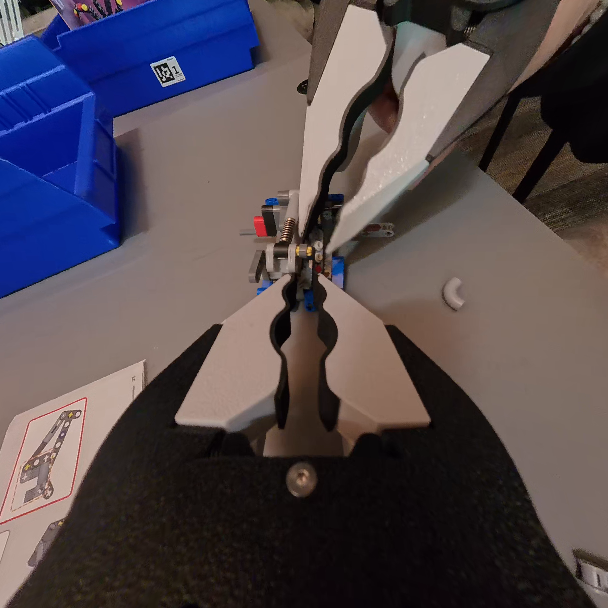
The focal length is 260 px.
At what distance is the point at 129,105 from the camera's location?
42.8 cm

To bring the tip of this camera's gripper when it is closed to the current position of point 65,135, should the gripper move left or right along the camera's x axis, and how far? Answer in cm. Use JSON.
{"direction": "left", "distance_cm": 28.5}

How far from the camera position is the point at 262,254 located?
5.83 inches

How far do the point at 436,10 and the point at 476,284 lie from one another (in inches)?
5.36

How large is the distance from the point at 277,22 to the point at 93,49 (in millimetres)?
331

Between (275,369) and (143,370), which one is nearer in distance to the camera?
(275,369)

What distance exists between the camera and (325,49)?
120 mm

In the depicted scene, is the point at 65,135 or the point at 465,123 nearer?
the point at 465,123

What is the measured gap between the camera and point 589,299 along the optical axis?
14.7cm

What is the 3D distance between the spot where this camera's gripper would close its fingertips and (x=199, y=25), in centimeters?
45.6

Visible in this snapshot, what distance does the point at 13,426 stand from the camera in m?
0.180

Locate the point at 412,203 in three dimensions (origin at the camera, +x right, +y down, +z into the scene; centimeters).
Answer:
(8.6, -7.9, 20.1)

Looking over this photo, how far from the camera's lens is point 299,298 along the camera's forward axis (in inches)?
6.39

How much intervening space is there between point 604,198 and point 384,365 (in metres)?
1.509

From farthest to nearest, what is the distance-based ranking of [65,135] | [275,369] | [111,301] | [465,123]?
[65,135]
[111,301]
[465,123]
[275,369]

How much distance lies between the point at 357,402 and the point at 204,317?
0.153 metres

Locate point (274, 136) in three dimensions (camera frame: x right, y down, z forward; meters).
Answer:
(-0.032, -0.182, 0.276)

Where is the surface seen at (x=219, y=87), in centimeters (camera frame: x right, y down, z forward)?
(-13.6, -34.9, 41.2)

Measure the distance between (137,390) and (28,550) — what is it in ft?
0.287

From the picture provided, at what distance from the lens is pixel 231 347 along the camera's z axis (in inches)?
3.41

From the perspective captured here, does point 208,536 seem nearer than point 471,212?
Yes

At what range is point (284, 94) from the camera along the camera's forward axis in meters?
0.309

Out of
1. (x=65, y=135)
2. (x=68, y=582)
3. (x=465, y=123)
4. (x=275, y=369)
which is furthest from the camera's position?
(x=65, y=135)

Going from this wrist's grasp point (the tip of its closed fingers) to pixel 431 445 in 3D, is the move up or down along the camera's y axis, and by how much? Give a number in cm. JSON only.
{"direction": "down", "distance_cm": 4.7}

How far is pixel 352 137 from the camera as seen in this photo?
5.97 inches

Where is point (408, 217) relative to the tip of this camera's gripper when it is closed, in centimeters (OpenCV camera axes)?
(8.0, -5.2, 4.3)

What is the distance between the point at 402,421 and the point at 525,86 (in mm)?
248
